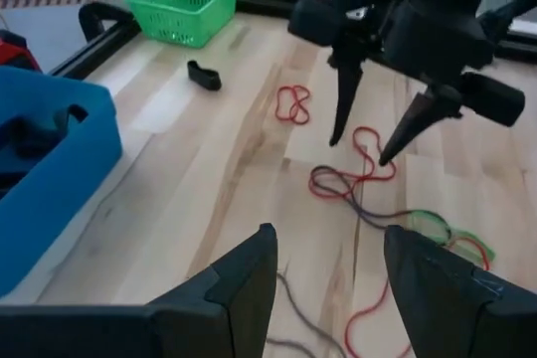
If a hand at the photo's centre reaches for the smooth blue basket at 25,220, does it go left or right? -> Left.
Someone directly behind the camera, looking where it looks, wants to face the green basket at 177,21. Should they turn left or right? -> Left.
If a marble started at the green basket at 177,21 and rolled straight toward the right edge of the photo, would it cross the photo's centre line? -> Yes.
